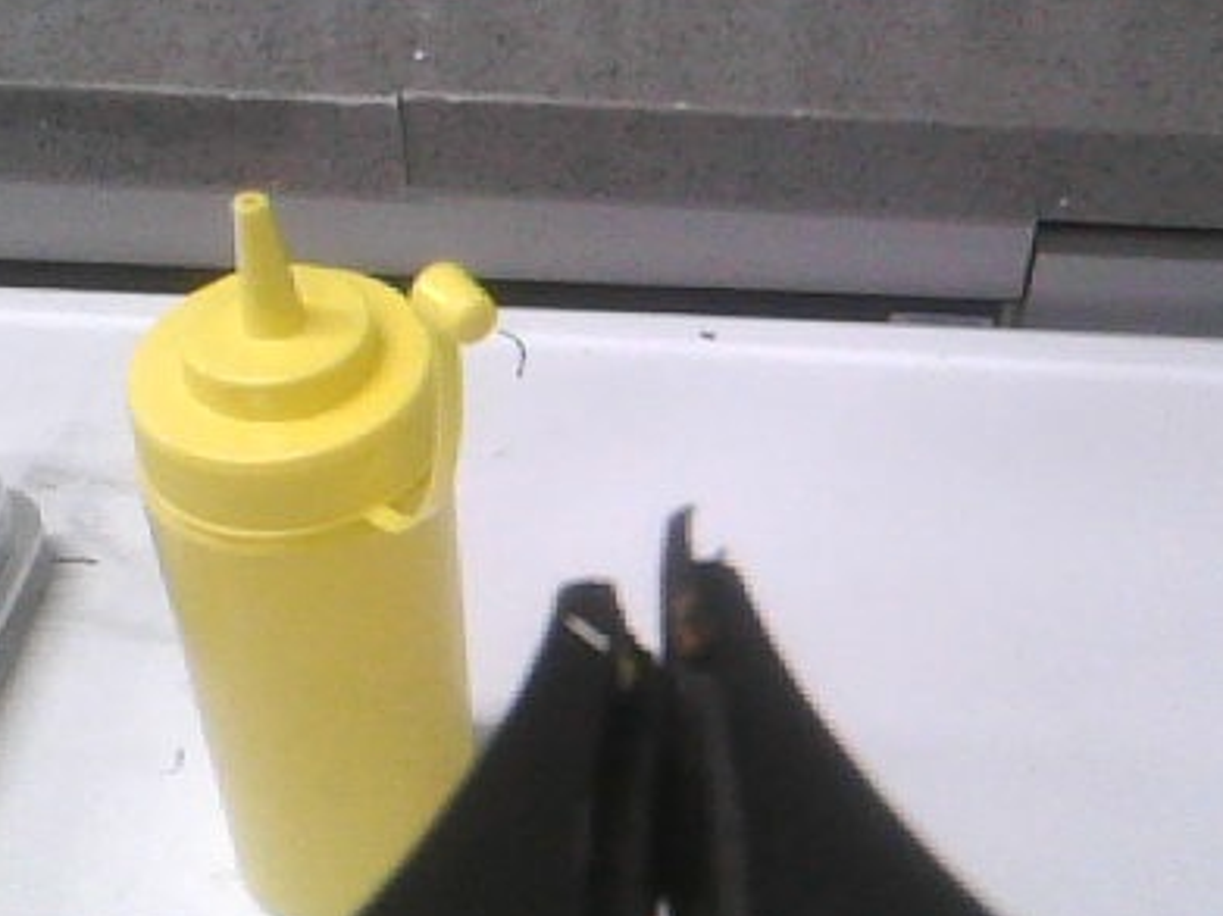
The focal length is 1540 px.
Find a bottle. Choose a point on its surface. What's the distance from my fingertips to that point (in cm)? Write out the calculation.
Where the fingertips would meet: pixel (665, 695), depth ≈ 11.7 cm
Bottle: pixel (298, 389), depth ≈ 28.5 cm
Ahead = object depth − fingertip depth = 28.5 − 11.7 = 16.8 cm
Right of the fingertips ≈ -6.4 cm
Down from the fingertips ≈ -1.0 cm
Total distance = √(ahead² + right² + down²) = √(16.8² + (-6.4)² + (-1.0)²) = 18.0 cm
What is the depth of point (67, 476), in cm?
50.1
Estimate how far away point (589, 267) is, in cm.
57.0
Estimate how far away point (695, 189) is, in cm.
53.1
